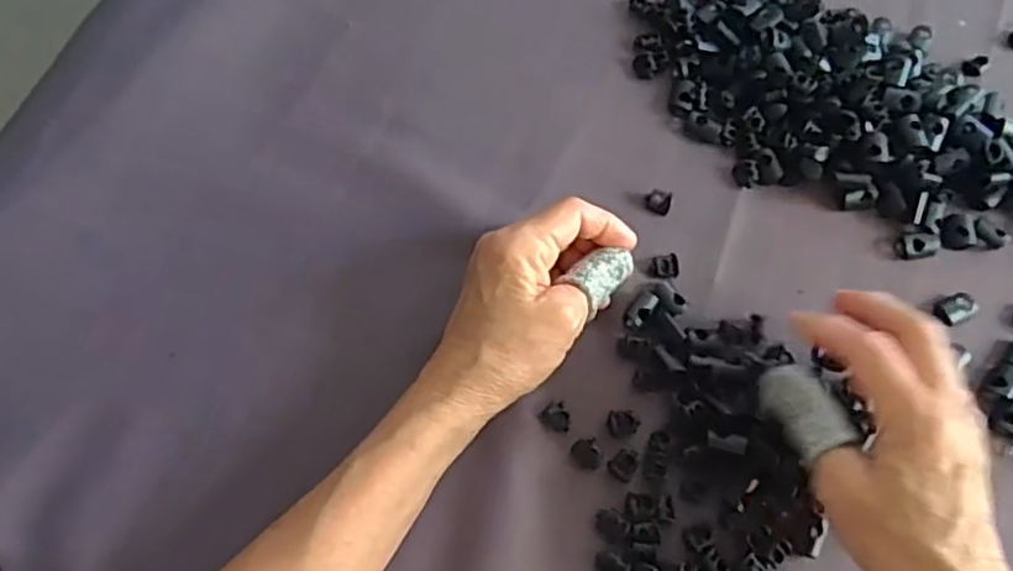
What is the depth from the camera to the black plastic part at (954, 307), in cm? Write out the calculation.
Edge pixels: (934, 316), (973, 298)
Physical size across the line of sight ≈ 2.3 cm
Size in the image = √((973 - 934)² + (316 - 298)²) = 43 px
Focal length ≈ 740 px
Distance from the camera = focal length × physical size / size in the image = 740 × 2.3 / 43 = 39.6 cm
